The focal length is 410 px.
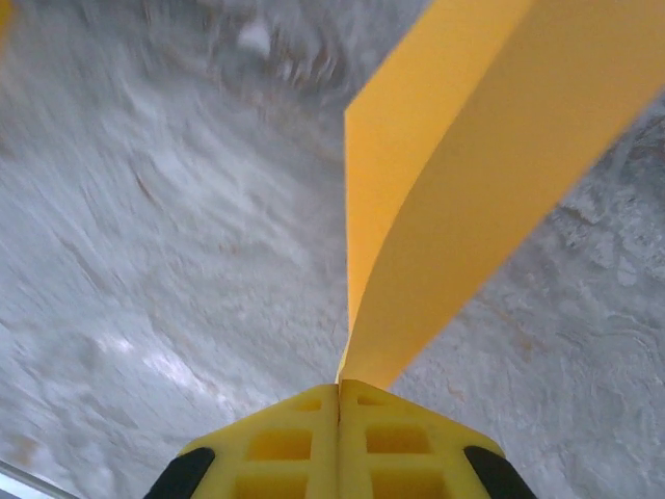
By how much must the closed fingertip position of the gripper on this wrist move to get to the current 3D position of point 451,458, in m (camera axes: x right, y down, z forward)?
(0.016, -0.005, -0.034)

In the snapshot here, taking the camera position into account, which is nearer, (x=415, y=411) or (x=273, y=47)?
(x=415, y=411)

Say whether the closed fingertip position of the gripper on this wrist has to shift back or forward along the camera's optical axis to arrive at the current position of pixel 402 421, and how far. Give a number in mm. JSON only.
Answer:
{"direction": "back", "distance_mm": 22}

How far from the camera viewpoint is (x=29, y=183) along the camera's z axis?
0.792ft

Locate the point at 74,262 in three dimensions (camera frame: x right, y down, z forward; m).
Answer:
(-0.155, 0.007, 0.240)

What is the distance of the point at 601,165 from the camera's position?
0.233m

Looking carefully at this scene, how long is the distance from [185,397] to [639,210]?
28.4cm

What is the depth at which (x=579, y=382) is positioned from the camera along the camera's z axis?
230 mm

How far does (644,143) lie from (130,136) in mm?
301

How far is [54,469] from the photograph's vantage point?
0.775 feet

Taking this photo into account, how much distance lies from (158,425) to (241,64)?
0.218 m

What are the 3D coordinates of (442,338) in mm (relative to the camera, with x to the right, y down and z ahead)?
(62, 51, 233)

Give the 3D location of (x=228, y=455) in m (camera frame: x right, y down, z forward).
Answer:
(-0.016, 0.031, 0.062)

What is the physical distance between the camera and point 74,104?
0.794 ft

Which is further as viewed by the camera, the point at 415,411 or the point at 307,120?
the point at 307,120

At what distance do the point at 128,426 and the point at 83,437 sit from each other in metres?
0.028

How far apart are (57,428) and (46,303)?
0.075m

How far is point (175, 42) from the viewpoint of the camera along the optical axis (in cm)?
24.1

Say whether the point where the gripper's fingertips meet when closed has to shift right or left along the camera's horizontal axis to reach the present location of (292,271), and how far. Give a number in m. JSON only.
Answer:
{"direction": "left", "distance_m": 0.025}

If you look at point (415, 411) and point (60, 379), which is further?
point (60, 379)

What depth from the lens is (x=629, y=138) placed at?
23.3cm

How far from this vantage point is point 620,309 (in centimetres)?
23.0

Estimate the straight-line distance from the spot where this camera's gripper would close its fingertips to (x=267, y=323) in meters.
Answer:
0.148

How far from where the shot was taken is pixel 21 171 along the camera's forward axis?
242 millimetres

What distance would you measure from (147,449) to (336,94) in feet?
0.773
